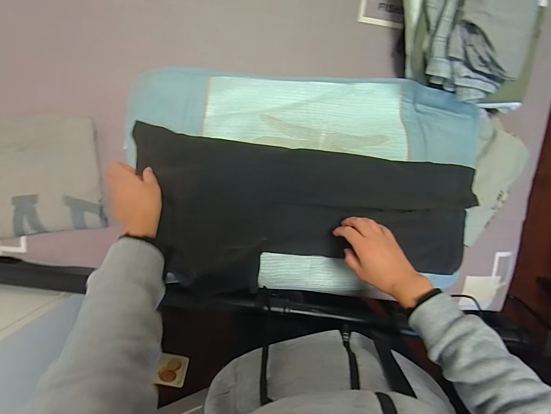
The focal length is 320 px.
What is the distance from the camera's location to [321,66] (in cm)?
71.8

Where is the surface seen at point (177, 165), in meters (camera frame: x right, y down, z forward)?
(-0.180, -0.077, 0.612)

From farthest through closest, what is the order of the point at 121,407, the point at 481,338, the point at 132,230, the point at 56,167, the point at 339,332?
1. the point at 56,167
2. the point at 339,332
3. the point at 132,230
4. the point at 481,338
5. the point at 121,407

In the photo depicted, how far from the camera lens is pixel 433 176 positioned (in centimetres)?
61.0

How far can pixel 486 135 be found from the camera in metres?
0.673

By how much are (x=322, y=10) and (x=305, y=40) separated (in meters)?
0.069

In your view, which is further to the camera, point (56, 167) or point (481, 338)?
point (56, 167)

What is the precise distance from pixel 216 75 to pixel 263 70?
0.343 feet

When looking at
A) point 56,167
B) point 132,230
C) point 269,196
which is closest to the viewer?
point 132,230

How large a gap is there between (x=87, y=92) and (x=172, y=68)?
16.9 cm

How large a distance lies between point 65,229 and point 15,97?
0.258 m

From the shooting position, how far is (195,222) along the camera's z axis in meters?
0.594

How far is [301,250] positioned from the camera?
2.100ft

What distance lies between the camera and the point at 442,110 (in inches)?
25.98

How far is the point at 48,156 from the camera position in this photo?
26.12 inches

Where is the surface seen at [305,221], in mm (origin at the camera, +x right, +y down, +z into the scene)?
(60, 27, 621)

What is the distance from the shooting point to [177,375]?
1435 mm

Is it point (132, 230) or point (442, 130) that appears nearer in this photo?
point (132, 230)

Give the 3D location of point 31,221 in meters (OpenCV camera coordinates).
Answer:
(-0.478, 0.028, 0.677)

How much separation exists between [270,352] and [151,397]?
0.214m

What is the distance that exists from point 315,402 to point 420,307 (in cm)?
25.2

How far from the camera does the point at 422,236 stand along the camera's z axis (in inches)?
23.90

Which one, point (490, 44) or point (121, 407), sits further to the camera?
point (490, 44)
